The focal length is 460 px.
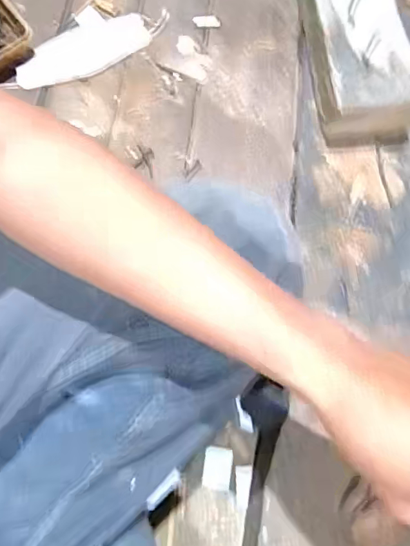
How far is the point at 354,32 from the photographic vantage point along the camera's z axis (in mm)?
553

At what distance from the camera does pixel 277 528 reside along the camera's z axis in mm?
406

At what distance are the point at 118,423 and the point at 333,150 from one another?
445 millimetres

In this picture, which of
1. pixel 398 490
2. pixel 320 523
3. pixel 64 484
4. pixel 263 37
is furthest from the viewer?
pixel 263 37

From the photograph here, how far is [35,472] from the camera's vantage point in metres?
0.347

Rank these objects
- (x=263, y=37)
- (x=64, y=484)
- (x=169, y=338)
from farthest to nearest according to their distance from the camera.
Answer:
1. (x=263, y=37)
2. (x=64, y=484)
3. (x=169, y=338)

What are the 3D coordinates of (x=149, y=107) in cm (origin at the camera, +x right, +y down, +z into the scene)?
(-7.8, -23.1, 60.4)

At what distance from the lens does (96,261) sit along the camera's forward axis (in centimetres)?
23.1

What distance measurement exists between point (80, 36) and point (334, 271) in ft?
1.639

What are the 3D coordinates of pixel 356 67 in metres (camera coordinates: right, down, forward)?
(0.189, -0.259, 0.548)

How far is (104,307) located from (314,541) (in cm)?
26.4

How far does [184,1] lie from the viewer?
2.143 ft

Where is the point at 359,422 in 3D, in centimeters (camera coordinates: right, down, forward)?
(7.4, 7.1, 23.9)

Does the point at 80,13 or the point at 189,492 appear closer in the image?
the point at 189,492

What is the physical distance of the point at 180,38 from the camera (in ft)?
2.093

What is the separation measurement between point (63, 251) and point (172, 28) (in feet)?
1.795

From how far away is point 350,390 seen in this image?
243mm

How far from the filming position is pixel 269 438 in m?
0.429

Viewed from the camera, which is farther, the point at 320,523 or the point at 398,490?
the point at 320,523

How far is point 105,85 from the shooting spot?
2.005ft

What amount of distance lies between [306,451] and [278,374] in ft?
0.661

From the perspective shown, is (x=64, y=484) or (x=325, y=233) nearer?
(x=64, y=484)

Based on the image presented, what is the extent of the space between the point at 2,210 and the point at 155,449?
219mm
